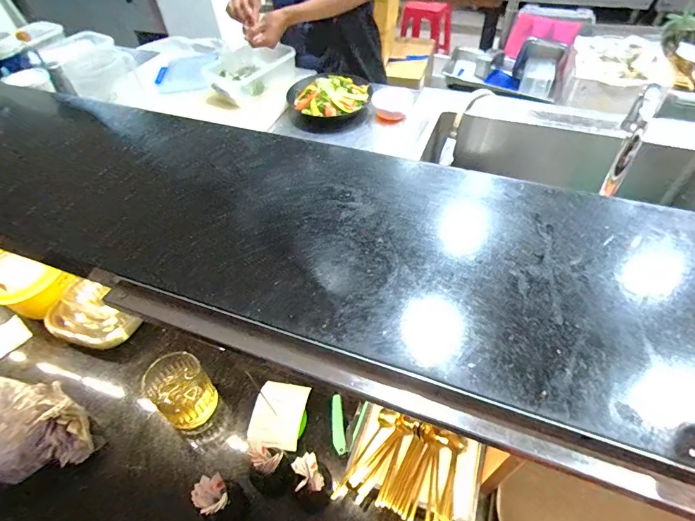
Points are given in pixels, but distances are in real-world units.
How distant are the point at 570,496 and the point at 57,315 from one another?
2.708 ft

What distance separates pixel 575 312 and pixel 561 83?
1636mm

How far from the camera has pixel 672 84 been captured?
149.8cm

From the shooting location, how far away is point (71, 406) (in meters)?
0.574

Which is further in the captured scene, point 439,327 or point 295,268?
point 295,268

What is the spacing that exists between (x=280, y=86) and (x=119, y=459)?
100.6 centimetres

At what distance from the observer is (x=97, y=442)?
1.915 ft

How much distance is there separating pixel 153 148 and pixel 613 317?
23.45 inches

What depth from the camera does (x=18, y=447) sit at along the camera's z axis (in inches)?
20.40

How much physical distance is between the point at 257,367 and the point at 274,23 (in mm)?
895

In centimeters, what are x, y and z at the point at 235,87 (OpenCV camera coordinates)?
(-30.0, -46.4, 107.4)

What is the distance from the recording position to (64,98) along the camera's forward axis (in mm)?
740

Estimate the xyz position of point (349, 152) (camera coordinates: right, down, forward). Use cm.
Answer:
(0.3, -14.5, 53.6)

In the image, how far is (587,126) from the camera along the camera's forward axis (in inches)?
40.05

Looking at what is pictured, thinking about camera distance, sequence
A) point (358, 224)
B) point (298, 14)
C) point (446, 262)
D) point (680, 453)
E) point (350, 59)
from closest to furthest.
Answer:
point (680, 453), point (446, 262), point (358, 224), point (298, 14), point (350, 59)

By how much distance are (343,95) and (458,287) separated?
842 millimetres

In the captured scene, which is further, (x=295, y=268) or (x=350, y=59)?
(x=350, y=59)

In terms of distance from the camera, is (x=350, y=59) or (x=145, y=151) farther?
(x=350, y=59)

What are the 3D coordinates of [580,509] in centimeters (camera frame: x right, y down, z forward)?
(29.6, 31.6, 50.7)

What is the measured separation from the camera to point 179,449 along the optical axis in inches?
23.72

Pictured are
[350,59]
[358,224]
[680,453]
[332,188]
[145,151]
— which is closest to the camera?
[680,453]

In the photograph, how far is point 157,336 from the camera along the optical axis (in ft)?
2.334

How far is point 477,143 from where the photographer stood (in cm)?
137.4
